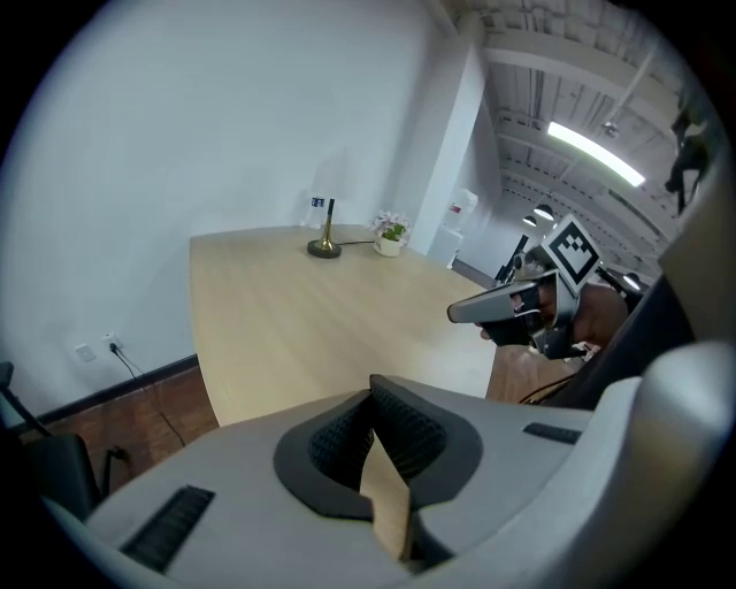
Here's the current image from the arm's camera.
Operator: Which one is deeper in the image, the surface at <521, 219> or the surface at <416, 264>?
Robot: the surface at <521, 219>
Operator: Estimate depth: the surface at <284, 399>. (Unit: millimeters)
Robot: 192 millimetres
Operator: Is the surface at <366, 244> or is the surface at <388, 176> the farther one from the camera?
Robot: the surface at <388, 176>
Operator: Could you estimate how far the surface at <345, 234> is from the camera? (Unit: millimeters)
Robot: 870 millimetres
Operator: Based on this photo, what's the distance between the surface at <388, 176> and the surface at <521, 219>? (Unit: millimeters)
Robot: 5031 millimetres
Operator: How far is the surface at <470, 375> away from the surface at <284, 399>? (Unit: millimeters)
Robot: 334 millimetres
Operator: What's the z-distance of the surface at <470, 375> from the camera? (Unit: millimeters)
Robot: 300 millimetres
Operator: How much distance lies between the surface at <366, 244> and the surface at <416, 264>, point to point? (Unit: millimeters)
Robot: 258 millimetres
